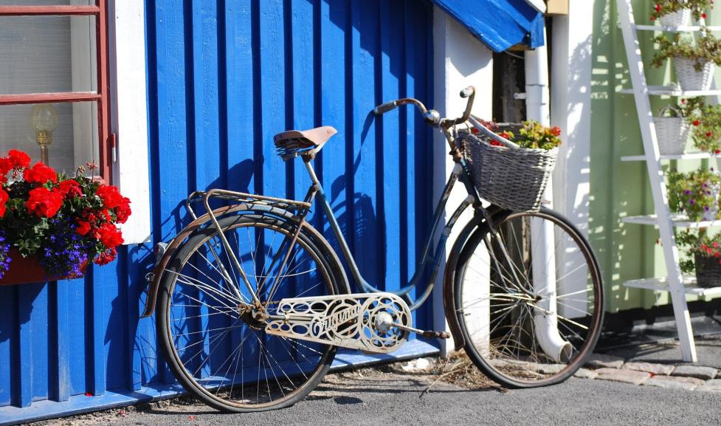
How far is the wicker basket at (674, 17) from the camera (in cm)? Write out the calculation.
Endpoints: (659, 22), (691, 16)
True span ≈ 20.0 cm
Apparent span = sqrt((691 - 659)^2 + (22 - 16)^2) = 33 px
Focal length ≈ 900 px
Distance from the camera = focal length * true span / apparent span = 900 * 20.0 / 33 = 545.5 cm
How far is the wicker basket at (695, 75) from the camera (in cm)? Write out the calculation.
Endpoints: (673, 68), (714, 68)
True span ≈ 25.3 cm
Apparent span = 714 - 673 = 41 px
Distance from the camera = focal length * true span / apparent span = 900 * 25.3 / 41 = 555.4 cm
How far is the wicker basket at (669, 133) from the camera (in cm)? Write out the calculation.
Endpoints: (671, 105), (671, 155)
True span ≈ 30.7 cm
Apparent span = 155 - 105 = 50 px
Distance from the camera = focal length * true span / apparent span = 900 * 30.7 / 50 = 552.6 cm
